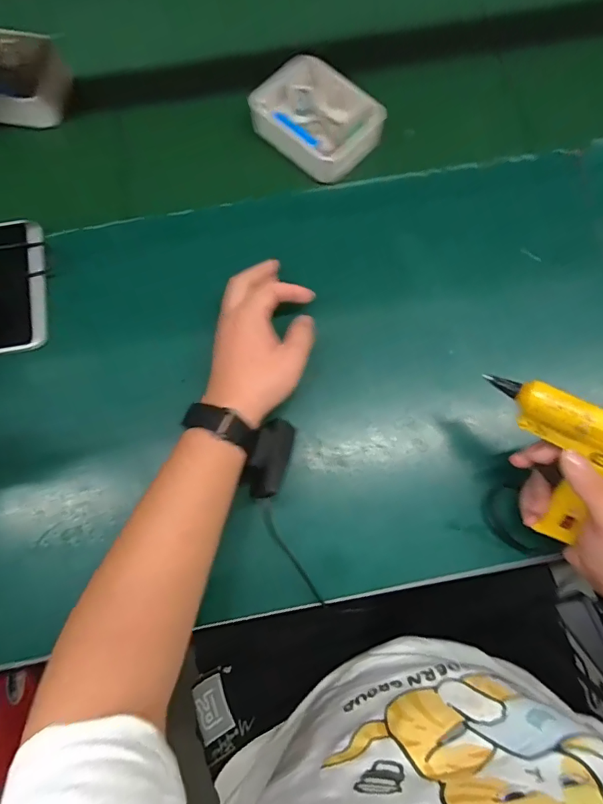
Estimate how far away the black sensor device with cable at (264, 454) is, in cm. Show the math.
Endpoints: (282, 419), (255, 499)
Physical size ≈ 7.6 cm
Size in the image = √((282 − 255)² + (499 − 419)²) = 84 px
Focal length ≈ 440 px
Depth = focal length × physical size ÷ size in the image = 440 × 7.6 ÷ 84 = 39.8 cm
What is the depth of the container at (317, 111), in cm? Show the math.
Endpoints: (266, 79), (366, 157)
Physical size ≈ 15.0 cm
Size in the image = √((366 − 266)² + (157 − 79)²) = 127 px
Depth = focal length × physical size ÷ size in the image = 440 × 15.0 ÷ 127 = 52.0 cm
